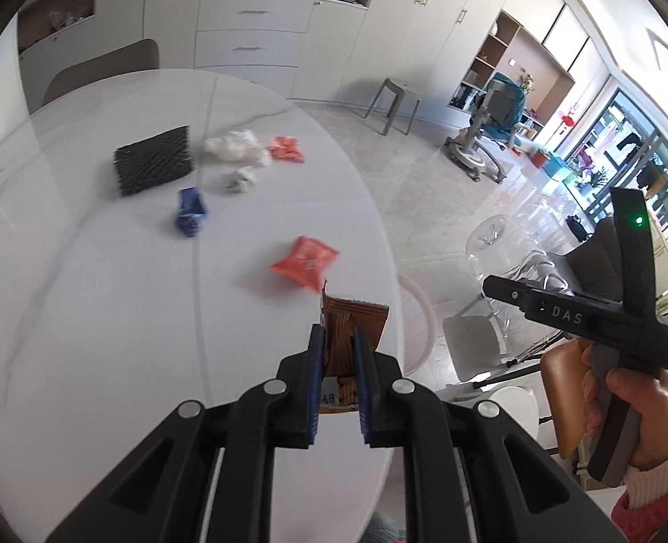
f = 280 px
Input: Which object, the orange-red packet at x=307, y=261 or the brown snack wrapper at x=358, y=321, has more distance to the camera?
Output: the orange-red packet
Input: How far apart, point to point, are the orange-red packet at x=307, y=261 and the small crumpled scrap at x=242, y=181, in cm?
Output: 14.3cm
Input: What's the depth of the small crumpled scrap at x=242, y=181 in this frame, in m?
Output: 0.321m
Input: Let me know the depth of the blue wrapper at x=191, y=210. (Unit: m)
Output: 0.279m
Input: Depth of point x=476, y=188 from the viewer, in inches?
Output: 79.7in
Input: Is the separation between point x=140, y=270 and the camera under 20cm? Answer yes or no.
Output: no
